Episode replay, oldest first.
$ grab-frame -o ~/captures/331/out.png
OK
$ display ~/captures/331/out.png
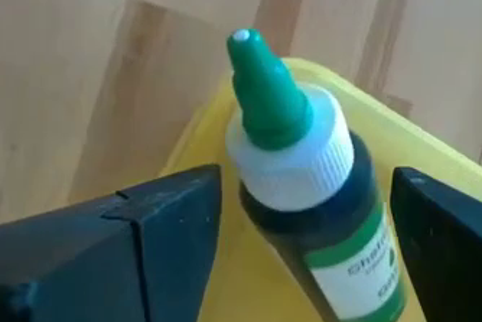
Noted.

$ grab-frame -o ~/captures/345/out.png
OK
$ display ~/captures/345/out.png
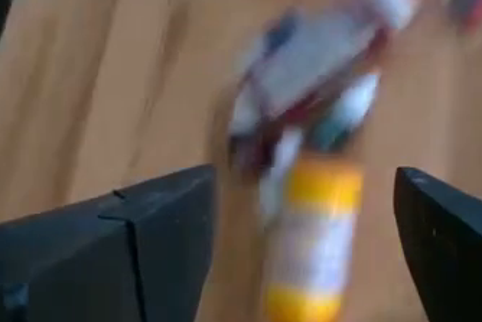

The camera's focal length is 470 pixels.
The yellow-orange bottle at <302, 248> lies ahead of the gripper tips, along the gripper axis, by 0.08 meters.
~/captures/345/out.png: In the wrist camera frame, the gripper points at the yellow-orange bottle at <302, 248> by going down.
